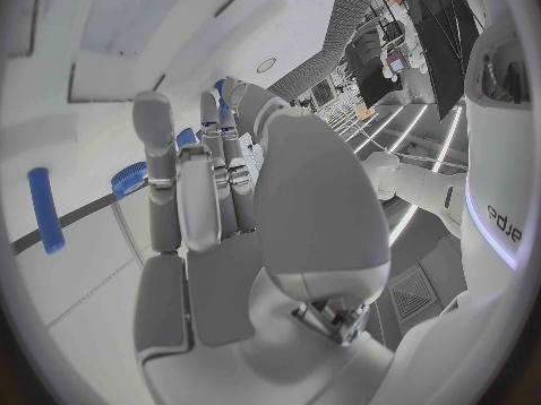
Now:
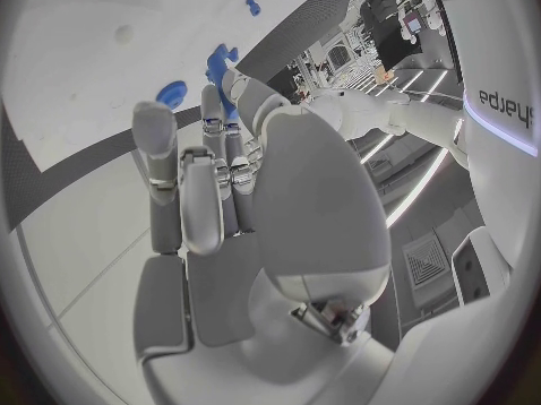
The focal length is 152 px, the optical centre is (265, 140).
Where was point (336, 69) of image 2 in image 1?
[320, 106]
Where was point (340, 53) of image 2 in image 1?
[323, 91]
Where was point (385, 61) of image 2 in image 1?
[366, 98]
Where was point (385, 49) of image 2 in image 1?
[367, 87]
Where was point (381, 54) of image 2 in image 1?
[363, 92]
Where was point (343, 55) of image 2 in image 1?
[327, 93]
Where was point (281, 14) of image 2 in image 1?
[266, 83]
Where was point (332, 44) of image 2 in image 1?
[316, 83]
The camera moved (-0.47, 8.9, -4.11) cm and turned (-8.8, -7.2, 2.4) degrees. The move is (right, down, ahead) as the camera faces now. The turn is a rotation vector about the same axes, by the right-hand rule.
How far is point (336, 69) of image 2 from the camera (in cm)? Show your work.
Match in image 1: (320, 106)
Lens distortion: too large to triangulate
Estimated depth ≈ 228.9 cm
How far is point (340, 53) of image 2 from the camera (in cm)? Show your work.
Match in image 1: (323, 91)
Lens distortion: too large to triangulate
Estimated depth ≈ 215.3 cm
